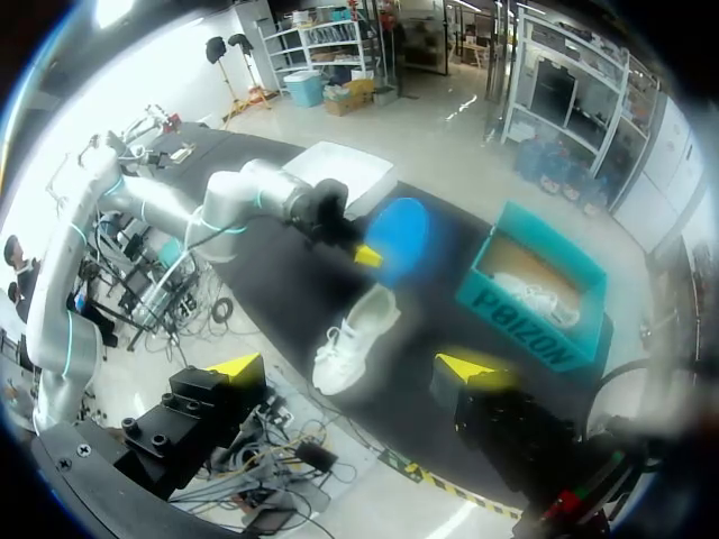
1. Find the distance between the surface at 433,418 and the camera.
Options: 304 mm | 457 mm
457 mm
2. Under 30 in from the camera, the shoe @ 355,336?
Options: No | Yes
Yes
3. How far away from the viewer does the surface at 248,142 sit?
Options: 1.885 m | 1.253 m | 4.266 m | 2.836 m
1.253 m
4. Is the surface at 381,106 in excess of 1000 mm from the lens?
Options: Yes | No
Yes
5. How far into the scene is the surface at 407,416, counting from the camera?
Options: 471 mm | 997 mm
471 mm
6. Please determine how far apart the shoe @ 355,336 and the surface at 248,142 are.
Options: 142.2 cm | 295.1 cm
142.2 cm
